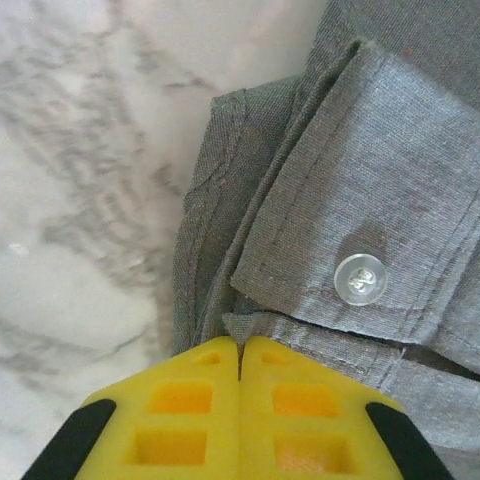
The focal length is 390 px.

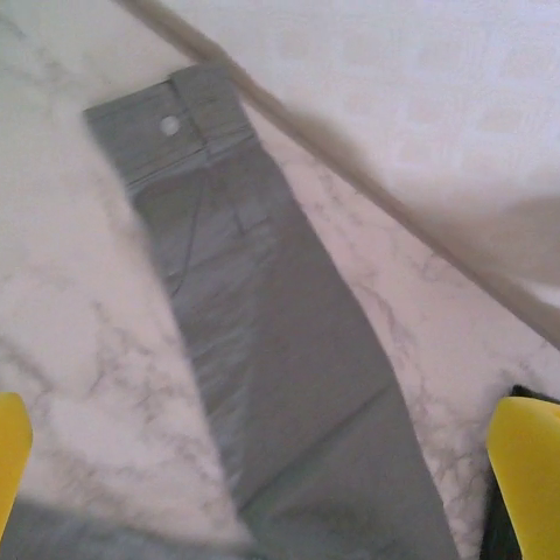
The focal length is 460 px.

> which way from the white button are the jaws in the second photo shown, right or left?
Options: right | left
right
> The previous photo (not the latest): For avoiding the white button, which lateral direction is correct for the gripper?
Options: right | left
left
